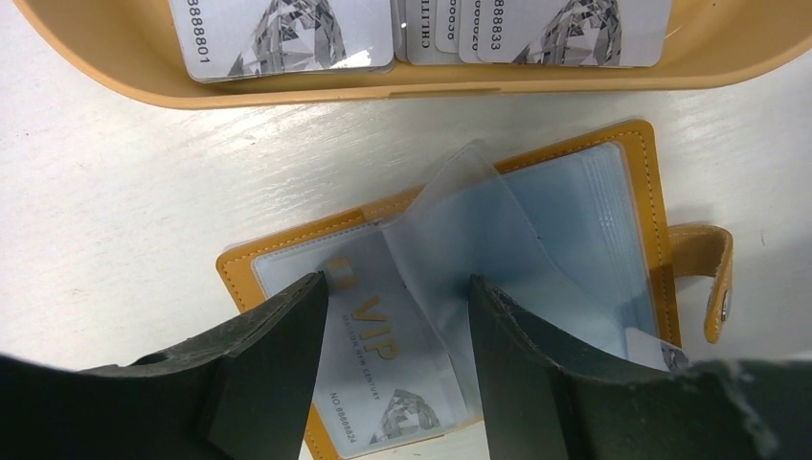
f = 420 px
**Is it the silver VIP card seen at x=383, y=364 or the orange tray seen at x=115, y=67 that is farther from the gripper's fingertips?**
The orange tray.

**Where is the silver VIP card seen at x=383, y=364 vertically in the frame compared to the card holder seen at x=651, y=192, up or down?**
Down.

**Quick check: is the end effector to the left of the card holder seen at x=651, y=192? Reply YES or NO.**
YES.

